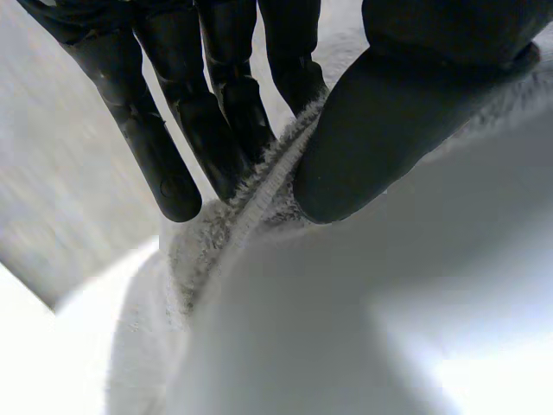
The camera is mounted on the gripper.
- camera to the point at x=27, y=195 distance pls
1. 85 centimeters 2. 38 centimeters 3. 57 centimeters
- 3. 57 centimeters
- For the log: distance between the point at x=27, y=195 and the point at x=28, y=329?
1. 46 centimeters 2. 23 centimeters
- 2. 23 centimeters
- Distance of the point at x=35, y=320 relative to the point at x=98, y=153?
1. 28 centimeters 2. 50 centimeters
- 1. 28 centimeters
- Find the real distance, not the image one, between the point at x=42, y=247 and the point at x=49, y=346.
1. 8 centimeters 2. 18 centimeters 3. 12 centimeters 4. 28 centimeters
- 4. 28 centimeters
- What's the camera depth reading for the point at x=98, y=153?
1. 36 centimeters 2. 22 centimeters 3. 59 centimeters
- 3. 59 centimeters
- Let me know whether the point at x=49, y=346 is farther from the camera than 65 centimeters.
1. Yes 2. No
- 2. No
- Where along the depth axis is the point at x=42, y=247, counting from the camera?
1. 60 centimeters 2. 17 centimeters 3. 32 centimeters
- 1. 60 centimeters
- Estimate the camera's range to the point at x=28, y=329.
1. 73 centimeters 2. 18 centimeters 3. 29 centimeters 4. 46 centimeters
- 4. 46 centimeters
